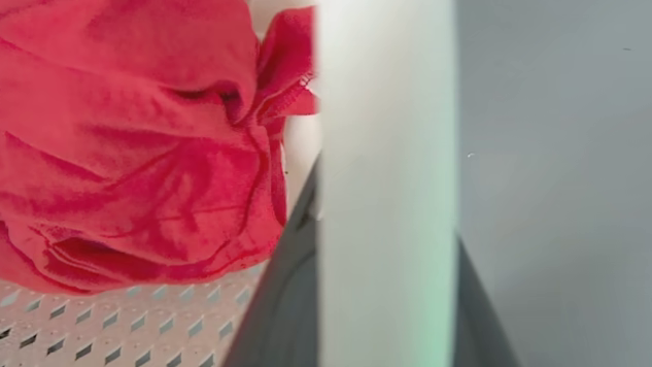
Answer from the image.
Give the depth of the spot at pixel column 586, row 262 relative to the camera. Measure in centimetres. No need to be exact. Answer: 37 centimeters
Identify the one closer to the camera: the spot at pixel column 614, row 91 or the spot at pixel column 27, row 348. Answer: The spot at pixel column 27, row 348
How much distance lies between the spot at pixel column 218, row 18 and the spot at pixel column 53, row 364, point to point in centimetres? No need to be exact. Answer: 16 centimeters
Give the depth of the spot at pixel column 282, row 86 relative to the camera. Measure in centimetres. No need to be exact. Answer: 19 centimeters
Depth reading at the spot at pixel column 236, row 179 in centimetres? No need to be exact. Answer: 20 centimeters
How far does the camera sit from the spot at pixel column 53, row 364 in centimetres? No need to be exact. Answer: 23 centimeters
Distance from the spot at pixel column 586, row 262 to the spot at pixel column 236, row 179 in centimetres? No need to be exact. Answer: 29 centimeters
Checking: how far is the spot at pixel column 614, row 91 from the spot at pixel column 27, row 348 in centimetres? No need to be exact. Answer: 36 centimeters
